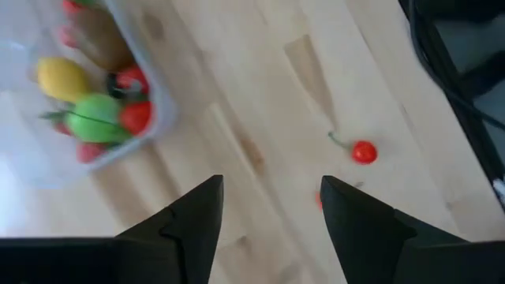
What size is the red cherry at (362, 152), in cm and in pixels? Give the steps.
True size ≈ 2.4 cm
Edges: (352, 152), (376, 152)
Size in the image = 376 - 352 = 24 px
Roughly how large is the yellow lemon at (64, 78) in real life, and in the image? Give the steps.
True size ≈ 4.3 cm
Edges: (64, 57), (64, 100)
Size in the image = 100 - 57 = 43 px
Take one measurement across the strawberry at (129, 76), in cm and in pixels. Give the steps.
True size ≈ 3.1 cm
Edges: (118, 74), (147, 81)
Size in the image = sqrt((147 - 118)^2 + (81 - 74)^2) = 30 px
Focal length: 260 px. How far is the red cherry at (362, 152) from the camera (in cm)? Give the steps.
Depth = focal length * true size / size in the image = 260 * 2.4 / 24 = 26.0 cm
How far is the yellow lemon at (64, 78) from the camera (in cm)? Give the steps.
Depth = focal length * true size / size in the image = 260 * 4.3 / 43 = 26.0 cm
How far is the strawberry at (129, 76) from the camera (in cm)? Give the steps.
Depth = focal length * true size / size in the image = 260 * 3.1 / 30 = 26.9 cm
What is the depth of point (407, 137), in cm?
28.4
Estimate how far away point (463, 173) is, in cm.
28.6
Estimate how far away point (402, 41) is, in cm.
27.6
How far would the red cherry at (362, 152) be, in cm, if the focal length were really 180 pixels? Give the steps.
Depth = focal length * true size / size in the image = 180 * 2.4 / 24 = 18.0 cm
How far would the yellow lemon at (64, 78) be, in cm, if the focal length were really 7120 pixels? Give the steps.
Depth = focal length * true size / size in the image = 7120 * 4.3 / 43 = 712.0 cm
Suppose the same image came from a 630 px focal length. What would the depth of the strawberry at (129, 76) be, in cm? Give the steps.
Depth = focal length * true size / size in the image = 630 * 3.1 / 30 = 65.1 cm
